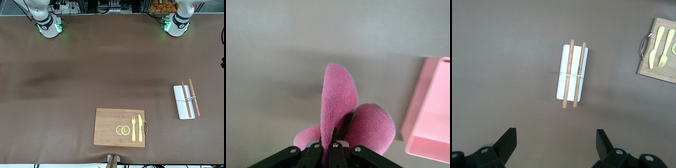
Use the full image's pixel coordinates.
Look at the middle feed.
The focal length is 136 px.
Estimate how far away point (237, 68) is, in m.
0.567
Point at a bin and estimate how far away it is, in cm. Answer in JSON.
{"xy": [432, 115], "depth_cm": 49.2}
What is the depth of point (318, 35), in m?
0.478
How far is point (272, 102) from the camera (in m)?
0.589
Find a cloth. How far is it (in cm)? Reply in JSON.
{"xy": [339, 105], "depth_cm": 15.7}
